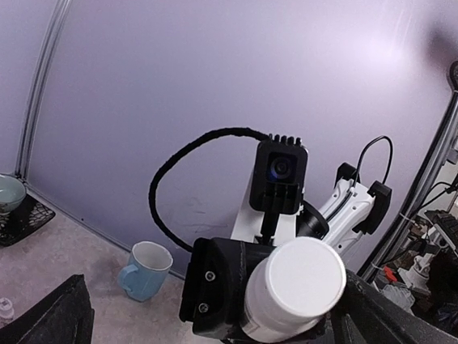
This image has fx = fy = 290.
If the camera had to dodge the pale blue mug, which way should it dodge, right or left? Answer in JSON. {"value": "right"}
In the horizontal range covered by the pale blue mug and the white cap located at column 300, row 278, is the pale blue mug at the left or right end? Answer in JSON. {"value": "left"}
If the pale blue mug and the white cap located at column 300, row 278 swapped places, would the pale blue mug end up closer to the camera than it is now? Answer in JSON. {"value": "yes"}
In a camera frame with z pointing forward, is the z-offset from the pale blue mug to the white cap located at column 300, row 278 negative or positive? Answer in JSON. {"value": "negative"}
